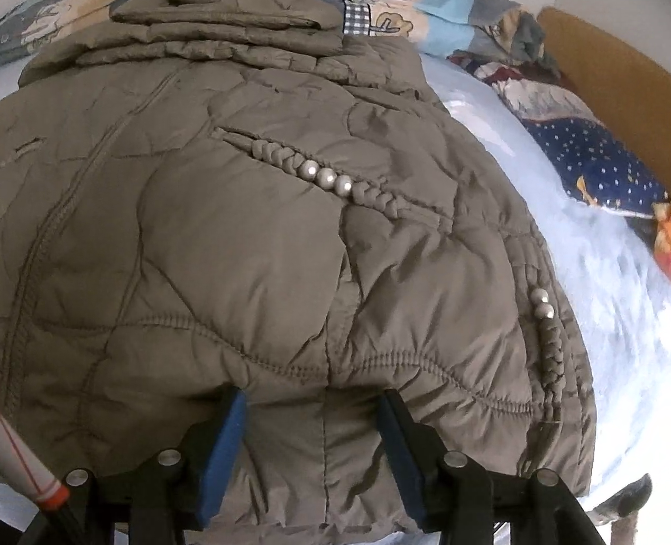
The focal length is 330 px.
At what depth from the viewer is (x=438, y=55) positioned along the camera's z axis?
0.659 meters

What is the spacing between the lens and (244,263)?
12.5 cm

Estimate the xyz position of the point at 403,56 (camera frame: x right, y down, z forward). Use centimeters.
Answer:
(9.2, -28.5, 35.2)

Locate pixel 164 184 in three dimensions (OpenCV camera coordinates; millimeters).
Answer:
(-80, -44, 137)

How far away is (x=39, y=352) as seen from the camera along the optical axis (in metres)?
0.089

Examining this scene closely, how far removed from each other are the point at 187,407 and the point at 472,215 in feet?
0.560

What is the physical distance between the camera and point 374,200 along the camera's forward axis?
0.162 metres

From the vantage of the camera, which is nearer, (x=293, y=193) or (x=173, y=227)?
(x=173, y=227)

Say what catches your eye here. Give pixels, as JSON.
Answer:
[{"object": "smooth wooden headboard", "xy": [633, 105]}]

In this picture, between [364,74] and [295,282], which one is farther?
[364,74]

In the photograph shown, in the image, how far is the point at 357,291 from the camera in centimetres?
13.3

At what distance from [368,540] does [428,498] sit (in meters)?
0.071

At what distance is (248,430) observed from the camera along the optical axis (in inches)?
4.09

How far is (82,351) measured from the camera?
0.097m

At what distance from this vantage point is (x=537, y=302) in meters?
0.150

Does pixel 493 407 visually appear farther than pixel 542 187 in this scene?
No

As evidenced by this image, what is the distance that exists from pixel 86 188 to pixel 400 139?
0.630 ft

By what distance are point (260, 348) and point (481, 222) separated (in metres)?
0.137
